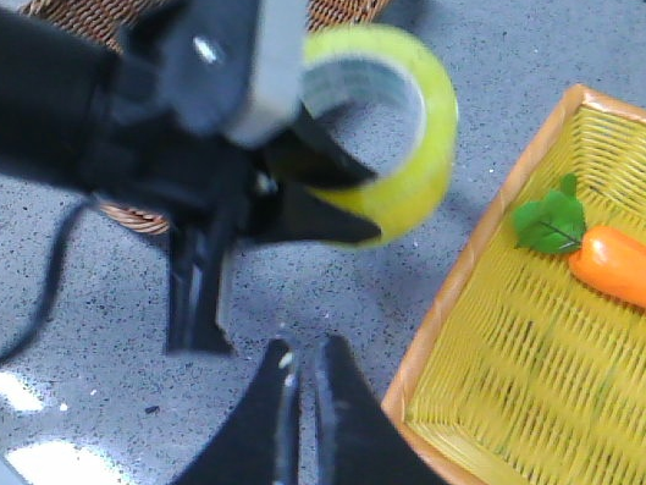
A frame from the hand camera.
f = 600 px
Query: What is the depth separation between pixel (18, 406) and pixel (460, 166), the farther of the two? Measure in m. Just the number.
Result: 0.085
Query: What is the depth separation between pixel (185, 42) and pixel (175, 237), the farther of the two? Measure in m. Just the number.
Result: 0.073
Query: What is the depth separation between pixel (254, 404) and pixel (641, 434), the farther of the two? Measure in m. Just the number.
Result: 0.291
Query: Is pixel (304, 122) less than 0.5 meters away from where the picture was taken? Write 1 for yes and 0 for no.
Result: 1
Query: Please determine how far apart pixel (460, 166) and pixel (641, 434) are. Measure in m. Just the number.
Result: 0.219
